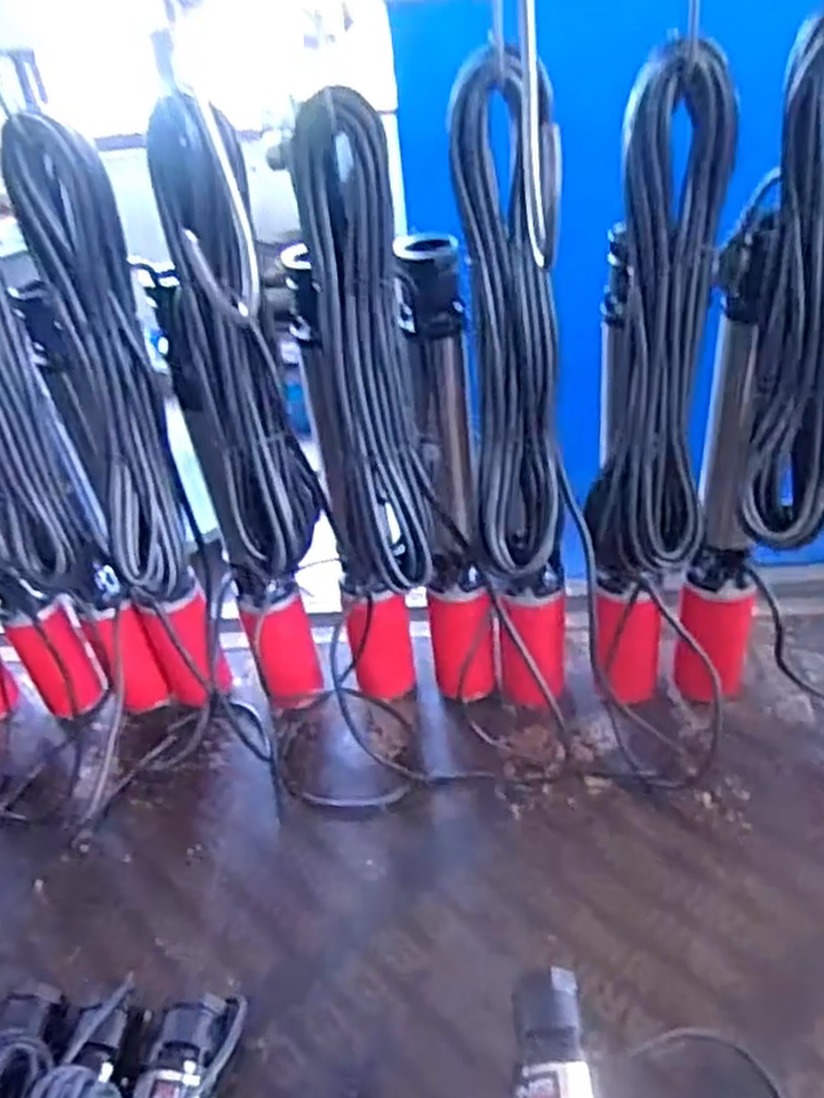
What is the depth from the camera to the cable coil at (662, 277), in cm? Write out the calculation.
Edge pixels: (689, 33), (635, 583)
Actual span across the line of sight ≈ 38.0 cm
Apparent span = sqrt((689 - 635)^2 + (583 - 33)^2) = 553 px
Focal length ≈ 880 px
Distance = focal length * actual span / apparent span = 880 * 38.0 / 553 = 60.5 cm
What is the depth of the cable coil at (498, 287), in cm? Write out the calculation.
Edge pixels: (487, 48), (528, 589)
Actual span across the line of sight ≈ 37.5 cm
Apparent span = sqrt((528 - 487)^2 + (589 - 48)^2) = 543 px
Distance = focal length * actual span / apparent span = 880 * 37.5 / 543 = 60.8 cm
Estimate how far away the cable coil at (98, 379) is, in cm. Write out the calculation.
Edge pixels: (40, 113), (171, 603)
Actual span across the line of sight ≈ 37.4 cm
Apparent span = sqrt((171 - 40)^2 + (603 - 113)^2) = 507 px
Distance = focal length * actual span / apparent span = 880 * 37.4 / 507 = 64.9 cm
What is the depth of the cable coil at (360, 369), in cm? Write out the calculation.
Edge pixels: (329, 85), (391, 591)
Actual span across the line of sight ≈ 36.3 cm
Apparent span = sqrt((391 - 329)^2 + (591 - 85)^2) = 510 px
Distance = focal length * actual span / apparent span = 880 * 36.3 / 510 = 62.6 cm
